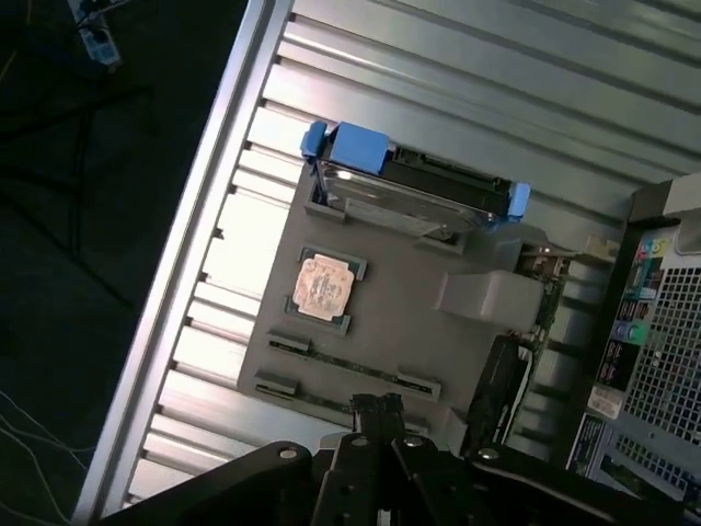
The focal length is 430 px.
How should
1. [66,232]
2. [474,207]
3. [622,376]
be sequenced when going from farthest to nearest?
[66,232] → [622,376] → [474,207]

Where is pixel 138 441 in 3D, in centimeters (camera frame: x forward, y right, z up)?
(36.7, -18.1, -14.8)

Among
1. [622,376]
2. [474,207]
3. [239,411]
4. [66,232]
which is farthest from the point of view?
[66,232]

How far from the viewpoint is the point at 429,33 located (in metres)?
0.37

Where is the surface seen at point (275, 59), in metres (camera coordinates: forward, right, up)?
(0.375, -0.065, 0.182)

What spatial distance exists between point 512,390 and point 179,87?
3.968ft

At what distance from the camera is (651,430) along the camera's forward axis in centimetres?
28.3

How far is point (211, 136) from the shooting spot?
1.215ft

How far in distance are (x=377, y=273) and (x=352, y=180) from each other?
0.15 meters

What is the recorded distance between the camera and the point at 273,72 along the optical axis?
37.3 centimetres

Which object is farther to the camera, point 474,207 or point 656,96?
point 656,96

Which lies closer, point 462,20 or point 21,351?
point 462,20

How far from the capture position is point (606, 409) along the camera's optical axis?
33.0cm

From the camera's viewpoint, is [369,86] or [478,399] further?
[369,86]

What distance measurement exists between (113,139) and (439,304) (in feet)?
3.78

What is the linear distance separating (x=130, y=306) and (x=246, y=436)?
3.081ft

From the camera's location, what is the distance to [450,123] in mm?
375

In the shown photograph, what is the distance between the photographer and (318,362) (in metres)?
0.36

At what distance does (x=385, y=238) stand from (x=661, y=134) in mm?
262

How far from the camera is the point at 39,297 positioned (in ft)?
3.84

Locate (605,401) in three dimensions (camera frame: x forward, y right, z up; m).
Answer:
(0.334, 0.200, -0.104)

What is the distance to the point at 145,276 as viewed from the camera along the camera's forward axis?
1160 millimetres

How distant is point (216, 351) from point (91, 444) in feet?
3.54
